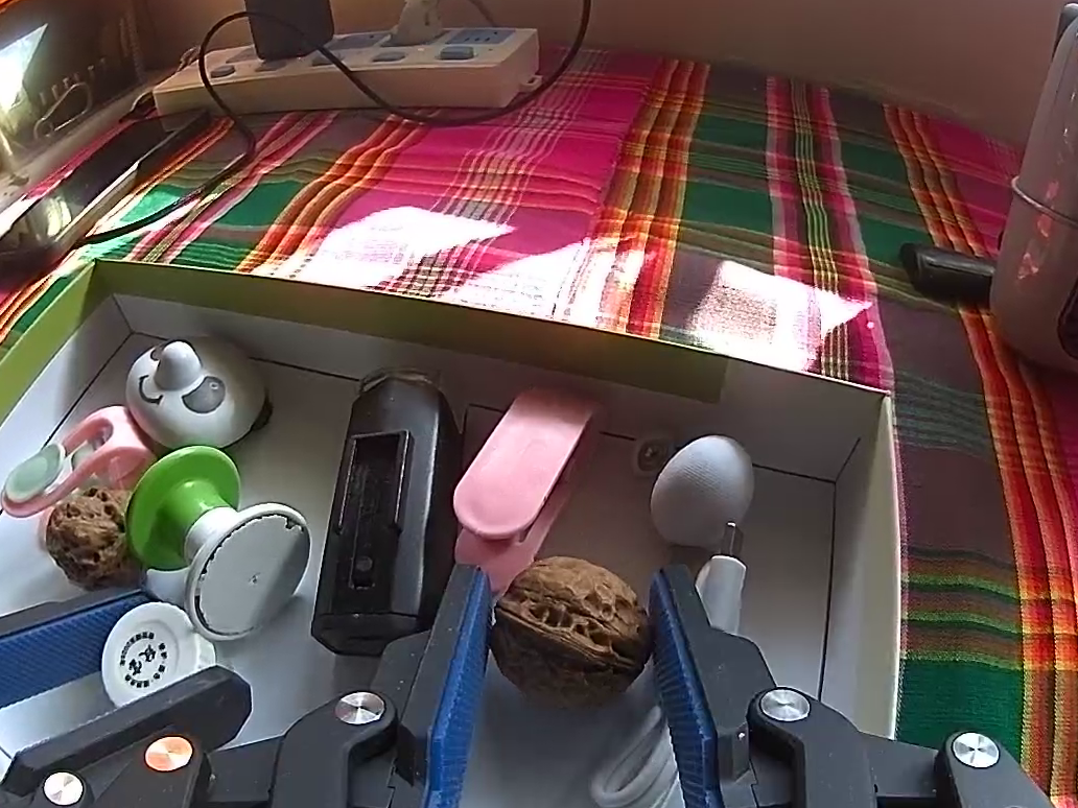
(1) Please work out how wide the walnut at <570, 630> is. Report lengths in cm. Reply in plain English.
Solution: A grasp on the walnut at <570, 630> requires a jaw opening of about 2.9 centimeters.
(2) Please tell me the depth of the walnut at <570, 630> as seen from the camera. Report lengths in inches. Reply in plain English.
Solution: Measured from the camera, the walnut at <570, 630> is 4.3 inches away.
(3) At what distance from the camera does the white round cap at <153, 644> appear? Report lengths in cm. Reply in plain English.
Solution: The white round cap at <153, 644> lies at roughly 10.8 centimeters from the camera.
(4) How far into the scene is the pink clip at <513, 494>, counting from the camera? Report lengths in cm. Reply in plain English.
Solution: Relative to the camera, the pink clip at <513, 494> sits at a depth of 12.6 centimeters.
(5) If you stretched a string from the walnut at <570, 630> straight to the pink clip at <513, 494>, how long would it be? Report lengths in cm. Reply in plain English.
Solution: The estimated distance from the pink clip at <513, 494> to the walnut at <570, 630> is 3.0 centimeters.
